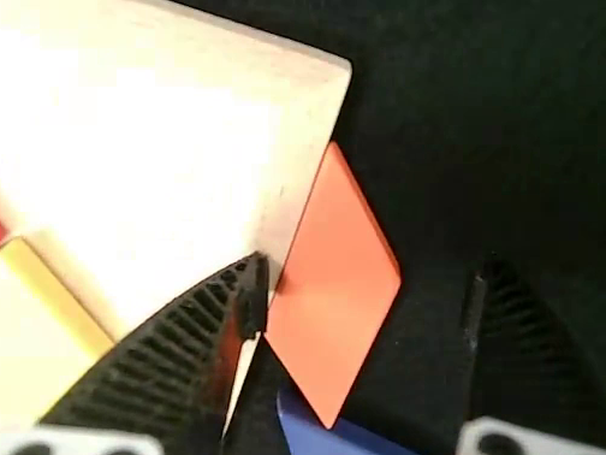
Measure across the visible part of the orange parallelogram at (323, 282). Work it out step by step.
Actual size ~ 2.6 cm
Edge pixels: (284, 268), (390, 307)
Apparent size = sqrt((390 - 284)**2 + (307 - 268)**2) = 113 px
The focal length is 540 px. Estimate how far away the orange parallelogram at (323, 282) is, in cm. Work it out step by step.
Depth = focal length * actual size / apparent size = 540 * 2.6 / 113 = 12.4 cm
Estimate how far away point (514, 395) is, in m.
0.08
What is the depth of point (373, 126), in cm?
10.8
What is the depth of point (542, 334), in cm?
9.5
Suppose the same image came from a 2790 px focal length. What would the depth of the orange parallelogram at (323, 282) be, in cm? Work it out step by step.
Depth = focal length * actual size / apparent size = 2790 * 2.6 / 113 = 64.2 cm
